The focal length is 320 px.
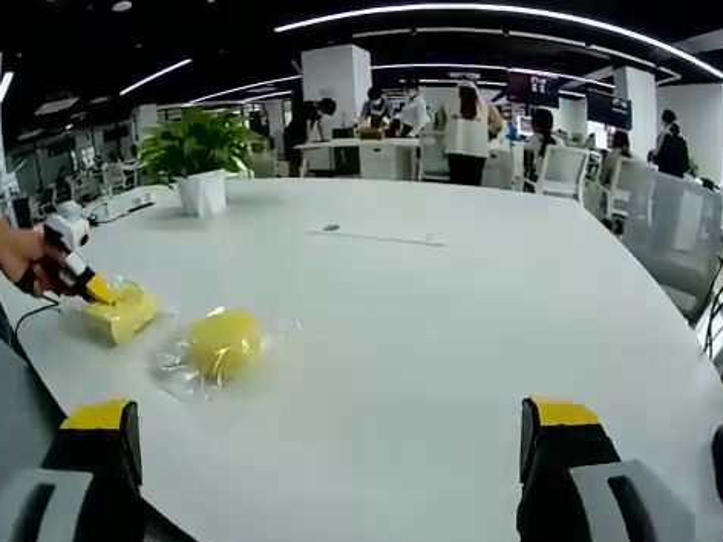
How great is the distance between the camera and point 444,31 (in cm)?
387.9

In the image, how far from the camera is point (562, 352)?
1.042 feet

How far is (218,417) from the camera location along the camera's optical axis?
0.804 ft

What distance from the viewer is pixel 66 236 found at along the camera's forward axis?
0.33 m

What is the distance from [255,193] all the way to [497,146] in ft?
8.27

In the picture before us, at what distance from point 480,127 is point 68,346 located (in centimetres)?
268.2

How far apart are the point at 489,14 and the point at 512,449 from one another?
4.93 m

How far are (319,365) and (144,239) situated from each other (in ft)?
2.22

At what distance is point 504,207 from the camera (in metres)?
0.91

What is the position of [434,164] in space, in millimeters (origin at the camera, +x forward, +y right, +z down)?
(3220, 780, -1110)

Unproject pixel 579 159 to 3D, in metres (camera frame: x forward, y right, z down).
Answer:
(1.925, 1.667, -0.810)

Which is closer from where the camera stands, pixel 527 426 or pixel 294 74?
pixel 527 426

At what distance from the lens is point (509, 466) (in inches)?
7.96

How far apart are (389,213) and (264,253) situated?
366 millimetres

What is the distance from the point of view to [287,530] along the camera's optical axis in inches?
6.21

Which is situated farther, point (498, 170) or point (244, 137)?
point (498, 170)

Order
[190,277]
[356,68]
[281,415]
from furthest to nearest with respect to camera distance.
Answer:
[356,68] > [190,277] > [281,415]

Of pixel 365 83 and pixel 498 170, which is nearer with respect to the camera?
pixel 498 170

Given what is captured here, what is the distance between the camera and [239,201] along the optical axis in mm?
1038

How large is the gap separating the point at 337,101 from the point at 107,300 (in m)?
5.23

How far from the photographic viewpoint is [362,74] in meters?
4.70

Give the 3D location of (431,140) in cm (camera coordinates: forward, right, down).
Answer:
(313.8, 75.0, -135.8)

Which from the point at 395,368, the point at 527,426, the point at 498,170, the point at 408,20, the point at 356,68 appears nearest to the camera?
the point at 527,426
